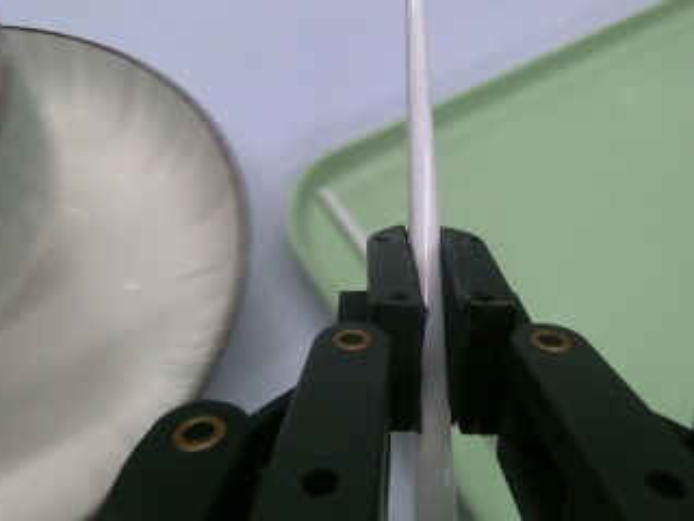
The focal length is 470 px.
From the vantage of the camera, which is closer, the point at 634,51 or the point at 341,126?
the point at 341,126

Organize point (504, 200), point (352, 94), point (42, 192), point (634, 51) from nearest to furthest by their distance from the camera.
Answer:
point (42, 192) → point (504, 200) → point (352, 94) → point (634, 51)

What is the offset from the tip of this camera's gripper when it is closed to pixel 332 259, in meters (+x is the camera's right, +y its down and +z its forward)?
(-0.022, -0.002, 0.061)

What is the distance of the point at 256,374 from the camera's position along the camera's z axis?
15.6 cm

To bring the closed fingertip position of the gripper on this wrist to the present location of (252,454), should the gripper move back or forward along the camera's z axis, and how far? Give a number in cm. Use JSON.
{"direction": "back", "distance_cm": 5.0}

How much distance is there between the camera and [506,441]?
72mm

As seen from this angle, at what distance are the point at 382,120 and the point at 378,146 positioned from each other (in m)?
0.023

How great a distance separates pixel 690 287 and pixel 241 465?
0.192m

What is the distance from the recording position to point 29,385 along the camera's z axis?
0.478 feet

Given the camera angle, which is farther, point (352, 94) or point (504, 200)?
point (352, 94)

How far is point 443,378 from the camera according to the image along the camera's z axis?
0.295ft

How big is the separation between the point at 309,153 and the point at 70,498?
0.139 m

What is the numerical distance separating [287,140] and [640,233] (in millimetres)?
152

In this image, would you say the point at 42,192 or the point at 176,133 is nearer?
the point at 42,192

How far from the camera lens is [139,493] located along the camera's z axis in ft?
0.165

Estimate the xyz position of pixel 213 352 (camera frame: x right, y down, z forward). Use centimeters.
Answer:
(-3.8, 2.7, 13.8)

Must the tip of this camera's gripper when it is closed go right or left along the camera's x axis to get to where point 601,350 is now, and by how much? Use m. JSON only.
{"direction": "right", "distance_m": 0.075}

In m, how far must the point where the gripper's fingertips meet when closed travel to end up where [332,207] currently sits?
0.076

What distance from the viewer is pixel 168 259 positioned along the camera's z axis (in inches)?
6.39

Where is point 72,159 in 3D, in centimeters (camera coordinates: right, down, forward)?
(-9.9, -3.7, 17.6)

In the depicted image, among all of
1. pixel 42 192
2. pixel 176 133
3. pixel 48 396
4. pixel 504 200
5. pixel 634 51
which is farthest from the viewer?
pixel 634 51

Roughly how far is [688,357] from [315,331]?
136 mm

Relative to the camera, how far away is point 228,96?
206 mm

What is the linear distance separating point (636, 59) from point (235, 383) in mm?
251

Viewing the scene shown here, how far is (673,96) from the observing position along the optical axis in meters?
0.227

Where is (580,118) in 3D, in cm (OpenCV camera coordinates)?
(11.0, -6.7, 21.4)

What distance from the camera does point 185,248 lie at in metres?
0.162
